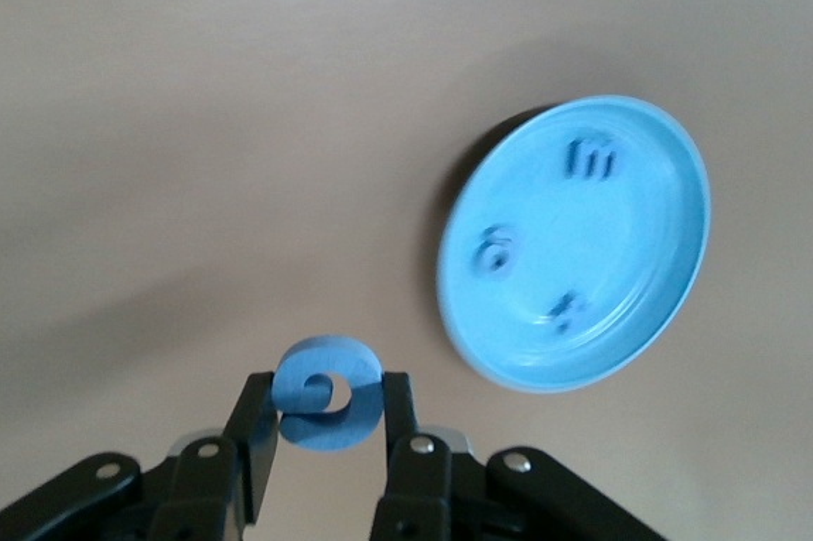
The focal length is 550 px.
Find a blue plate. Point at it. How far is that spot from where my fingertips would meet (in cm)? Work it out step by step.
Where the fingertips would meet: at (327, 403), depth ≈ 16.4 cm
Blue plate: at (576, 236), depth ≈ 36.8 cm
Ahead = object depth − fingertip depth = 36.8 − 16.4 = 20.4 cm
Right of the fingertips ≈ 15.4 cm
Down from the fingertips ≈ -3.8 cm
Straight-line distance = √(ahead² + right² + down²) = √(20.4² + 15.4² + (-3.8)²) = 25.8 cm
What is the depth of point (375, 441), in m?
0.365
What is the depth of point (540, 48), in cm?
33.0
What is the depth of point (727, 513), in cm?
49.4
